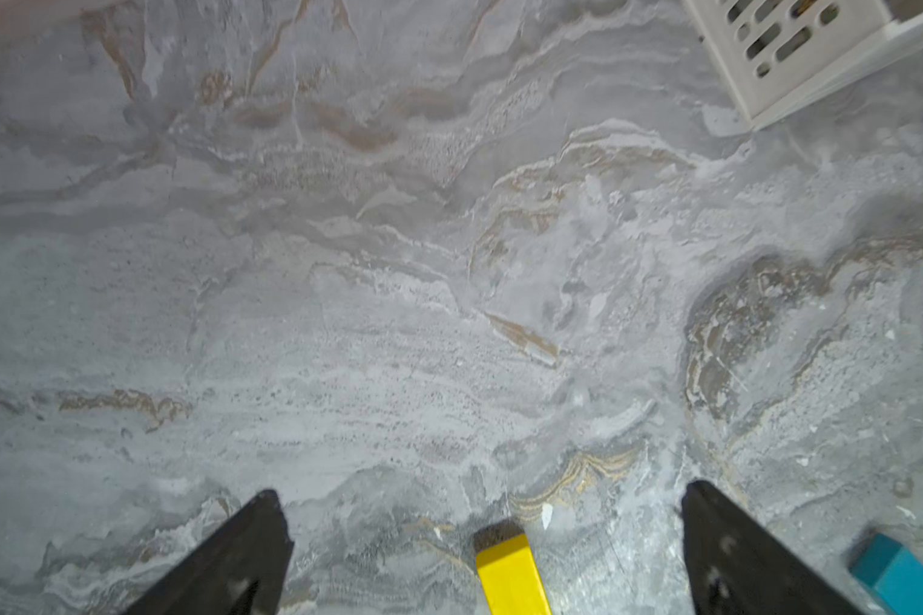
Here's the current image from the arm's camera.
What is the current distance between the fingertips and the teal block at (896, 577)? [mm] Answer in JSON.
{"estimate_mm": 284}
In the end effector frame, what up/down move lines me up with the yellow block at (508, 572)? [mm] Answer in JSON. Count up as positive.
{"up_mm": -139}
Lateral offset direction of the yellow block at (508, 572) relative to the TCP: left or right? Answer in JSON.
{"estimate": "right"}
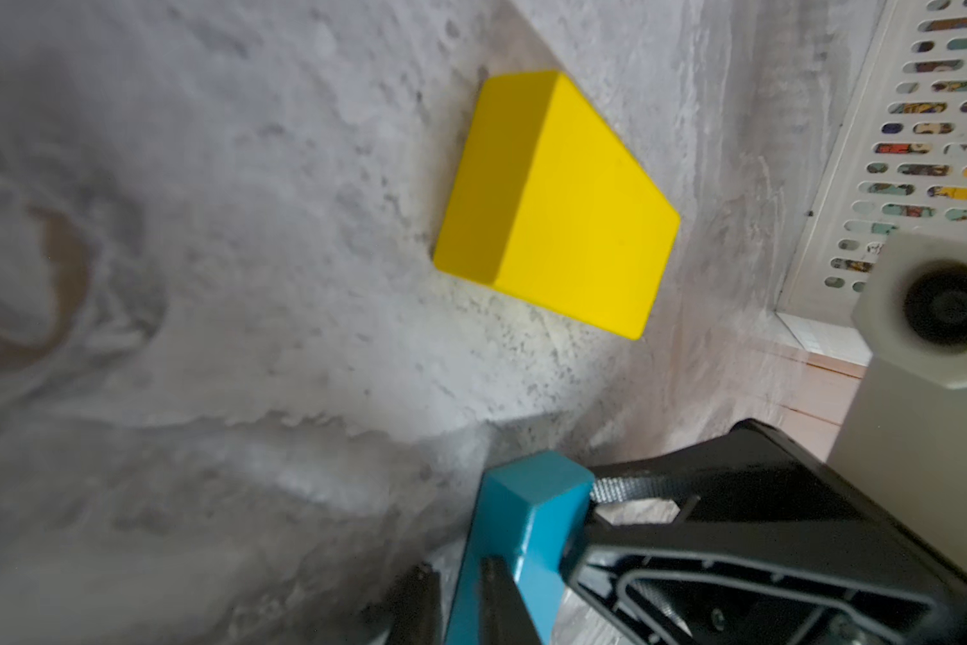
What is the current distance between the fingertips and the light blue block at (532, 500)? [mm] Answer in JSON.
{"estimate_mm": 23}
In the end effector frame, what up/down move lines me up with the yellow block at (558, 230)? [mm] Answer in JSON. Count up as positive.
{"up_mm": 70}
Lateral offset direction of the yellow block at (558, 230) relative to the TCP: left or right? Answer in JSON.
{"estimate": "right"}
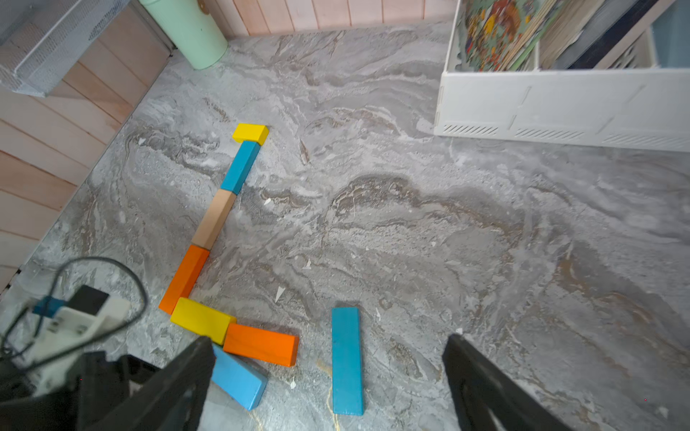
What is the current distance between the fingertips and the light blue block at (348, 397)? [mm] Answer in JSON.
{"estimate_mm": 184}
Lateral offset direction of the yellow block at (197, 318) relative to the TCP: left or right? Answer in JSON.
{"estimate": "left"}
